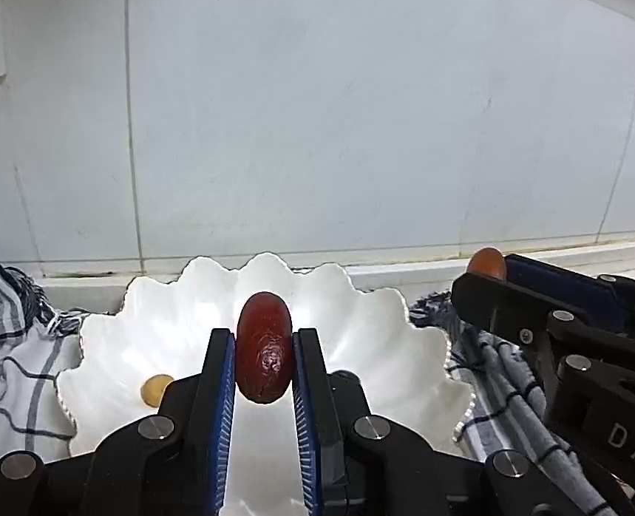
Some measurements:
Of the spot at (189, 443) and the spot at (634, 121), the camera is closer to the spot at (189, 443).
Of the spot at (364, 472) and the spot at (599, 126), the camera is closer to the spot at (364, 472).
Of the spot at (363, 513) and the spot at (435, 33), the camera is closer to the spot at (363, 513).
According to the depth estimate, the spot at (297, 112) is 37.0 cm from the camera.
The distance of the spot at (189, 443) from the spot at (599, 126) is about 56.9 cm.
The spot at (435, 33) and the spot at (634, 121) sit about 33.9 cm from each other.
